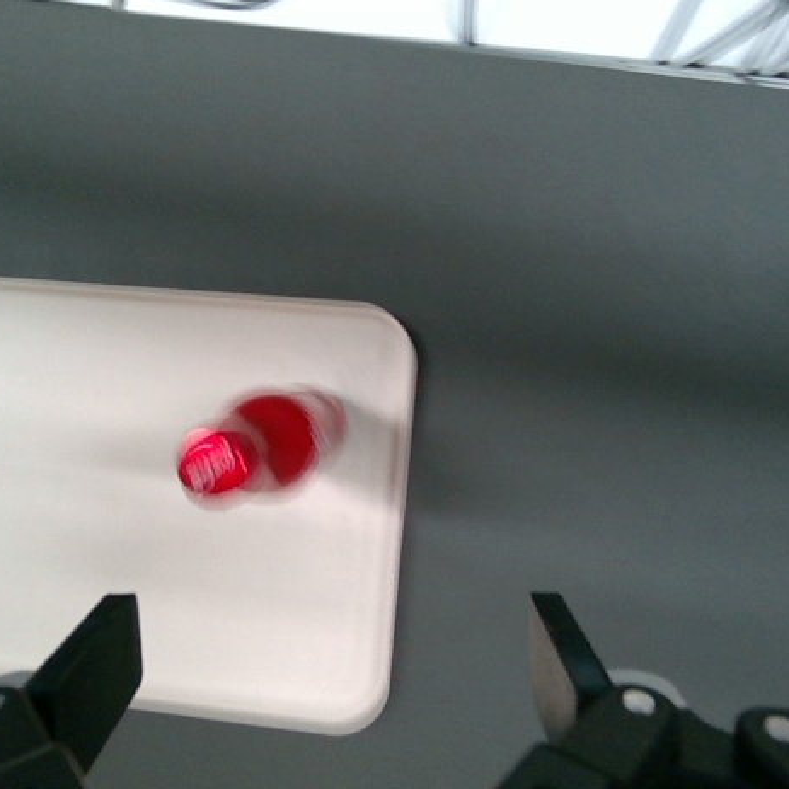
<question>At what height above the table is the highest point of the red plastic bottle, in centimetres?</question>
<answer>18.4 centimetres</answer>
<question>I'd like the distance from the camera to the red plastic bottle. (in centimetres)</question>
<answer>27.0 centimetres</answer>
